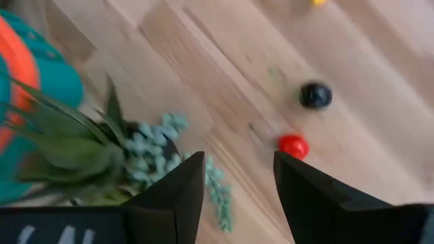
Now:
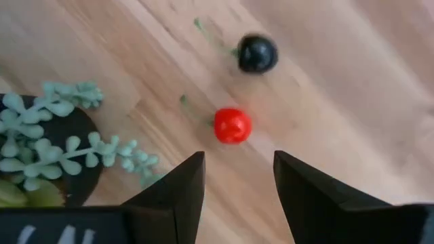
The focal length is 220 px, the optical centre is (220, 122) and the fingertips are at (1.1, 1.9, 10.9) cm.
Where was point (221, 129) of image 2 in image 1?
[286, 150]
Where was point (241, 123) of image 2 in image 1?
[300, 146]
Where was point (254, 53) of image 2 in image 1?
[315, 95]
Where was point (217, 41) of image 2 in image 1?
[282, 84]
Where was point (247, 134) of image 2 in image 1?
[306, 155]
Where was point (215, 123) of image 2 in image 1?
[280, 146]
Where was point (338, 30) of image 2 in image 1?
[379, 82]
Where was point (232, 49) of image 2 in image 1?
[294, 91]
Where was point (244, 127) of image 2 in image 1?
[303, 149]
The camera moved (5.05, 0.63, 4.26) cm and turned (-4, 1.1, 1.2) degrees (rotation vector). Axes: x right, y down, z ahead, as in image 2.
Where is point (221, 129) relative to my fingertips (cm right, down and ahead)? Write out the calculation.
Same point in image 1: (286, 150)
Lens distortion: small
With the camera's turn undone = (286, 150) rotated by (4, -1.1, -1.2) degrees = (281, 133)
Disparity in x = 281 − 221 = 60 px
Pixels from centre = 281 − 220 = 61 px
Depth = (focal length × move right − pixels from centre × move ahead) ÷ disparity = (220 × 5.05 − 61 × 4.26) ÷ 60 = (1111 − 259.86) ÷ 60 = 851.14 ÷ 60 = 14.2 cm
Right of the camera = (x − centre x) × depth ÷ focal length = (221 − 220) × 14.2 ÷ 220 = 0.1 cm
Down from the camera = (y − centre y) × depth ÷ focal length = (129 − 122) × 14.2 ÷ 220 = 0.5 cm
From the fingertips = (right, down, depth) − fingertips = (0.1, 0.5, 14.2) − (1.1, 1.9, 10.9) = (-1.0, -1.4, 3.3) cm
Between the fingers? no
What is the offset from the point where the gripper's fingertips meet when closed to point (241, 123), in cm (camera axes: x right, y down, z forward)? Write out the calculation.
Same point in image 1: (300, 146)
Lens distortion: small
With the camera's turn undone = (300, 146) rotated by (4, -1.1, -1.2) degrees = (295, 129)
Disparity in x = 295 − 241 = 54 px
Pixels from centre = 295 − 220 = 75 px
Depth = (focal length × move right − pixels from centre × move ahead) ÷ disparity = (220 × 5.05 − 75 × 4.26) ÷ 54 = (1111 − 319.5) ÷ 54 = 791.5 ÷ 54 = 14.7 cm
Right of the camera = (x − centre x) × depth ÷ focal length = (241 − 220) × 14.7 ÷ 220 = 1.4 cm
Down from the camera = (y − centre y) × depth ÷ focal length = (123 − 122) × 14.7 ÷ 220 = 0.1 cm
From the fingertips = (right, down, depth) − fingertips = (1.4, 0.1, 14.7) − (1.1, 1.9, 10.9) = (0.3, -1.8, 3.8) cm
Between the fingers? no
